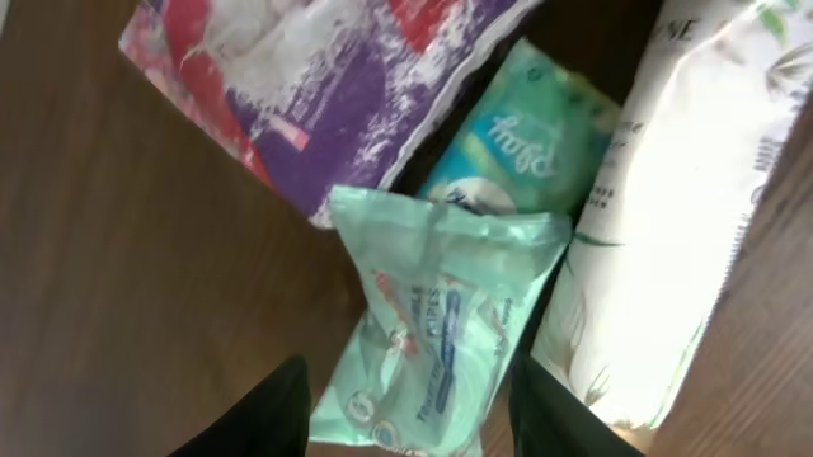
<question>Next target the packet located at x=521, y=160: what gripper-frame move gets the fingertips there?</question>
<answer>1.6 in to the right / 1.3 in up / 2.7 in forward</answer>
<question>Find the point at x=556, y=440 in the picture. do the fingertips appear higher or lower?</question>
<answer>Higher</answer>
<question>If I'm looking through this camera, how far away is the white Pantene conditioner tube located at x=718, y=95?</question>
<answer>Approximately 4.7 in</answer>
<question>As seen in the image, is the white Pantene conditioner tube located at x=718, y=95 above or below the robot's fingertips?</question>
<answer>Above</answer>
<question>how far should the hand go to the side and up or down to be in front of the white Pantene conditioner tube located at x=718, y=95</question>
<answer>3.6 in to the right / 2.2 in up</answer>
